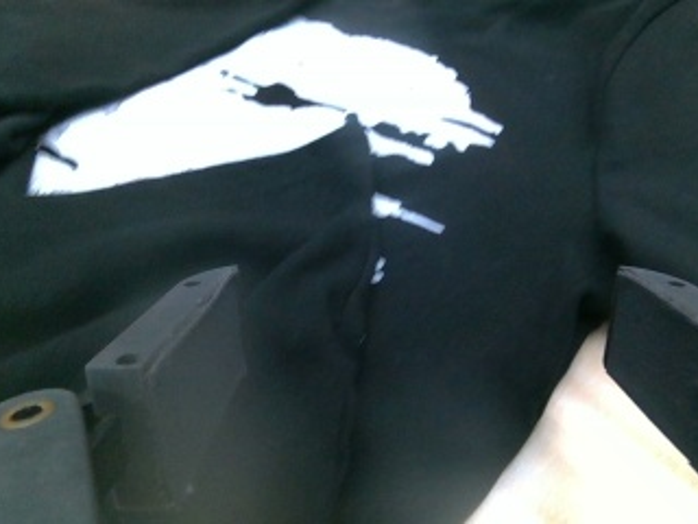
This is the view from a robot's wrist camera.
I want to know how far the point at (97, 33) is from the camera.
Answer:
It's roughly 27.1 cm from the lens.
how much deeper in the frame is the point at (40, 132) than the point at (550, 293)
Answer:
By about 8.2 cm.
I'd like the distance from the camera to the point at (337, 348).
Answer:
Roughly 13.2 cm from the viewpoint.
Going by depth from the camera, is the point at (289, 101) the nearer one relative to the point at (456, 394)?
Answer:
No.
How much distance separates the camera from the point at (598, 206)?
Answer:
About 15.6 cm from the camera.
